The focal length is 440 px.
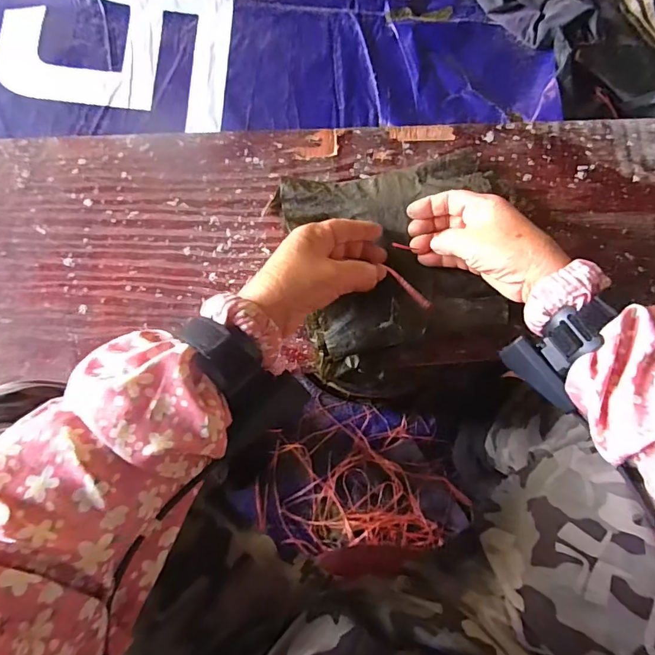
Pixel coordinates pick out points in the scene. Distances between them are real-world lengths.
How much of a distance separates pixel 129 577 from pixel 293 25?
921 millimetres

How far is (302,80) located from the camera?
0.826m

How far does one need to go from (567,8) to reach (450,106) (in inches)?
11.05

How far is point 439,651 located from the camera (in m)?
0.333

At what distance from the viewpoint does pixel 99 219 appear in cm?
44.6

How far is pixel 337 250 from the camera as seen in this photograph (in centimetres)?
39.4

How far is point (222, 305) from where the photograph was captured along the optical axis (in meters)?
0.308

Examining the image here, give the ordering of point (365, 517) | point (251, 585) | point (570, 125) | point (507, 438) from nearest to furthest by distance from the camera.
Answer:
point (251, 585)
point (570, 125)
point (507, 438)
point (365, 517)

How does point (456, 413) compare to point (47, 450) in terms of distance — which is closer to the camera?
point (47, 450)

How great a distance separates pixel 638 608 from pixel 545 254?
0.256 metres

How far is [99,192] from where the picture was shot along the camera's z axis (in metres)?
0.453

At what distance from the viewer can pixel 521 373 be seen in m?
0.349

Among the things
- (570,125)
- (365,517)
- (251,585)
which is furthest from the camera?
(365,517)

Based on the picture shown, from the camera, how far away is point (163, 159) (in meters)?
0.455

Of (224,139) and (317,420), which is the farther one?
(317,420)

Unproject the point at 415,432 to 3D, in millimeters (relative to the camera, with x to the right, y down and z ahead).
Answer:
(149, 166, 721)

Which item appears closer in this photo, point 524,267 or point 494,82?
point 524,267

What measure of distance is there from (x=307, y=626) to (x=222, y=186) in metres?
0.389

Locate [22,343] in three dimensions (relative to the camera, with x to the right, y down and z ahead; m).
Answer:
(-0.271, 0.010, 0.436)

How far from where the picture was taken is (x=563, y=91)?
0.746m

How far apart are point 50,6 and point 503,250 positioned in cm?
100.1

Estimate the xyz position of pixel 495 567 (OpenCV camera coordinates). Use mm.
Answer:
(144, 198, 373)

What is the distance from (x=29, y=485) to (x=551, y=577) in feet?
1.161
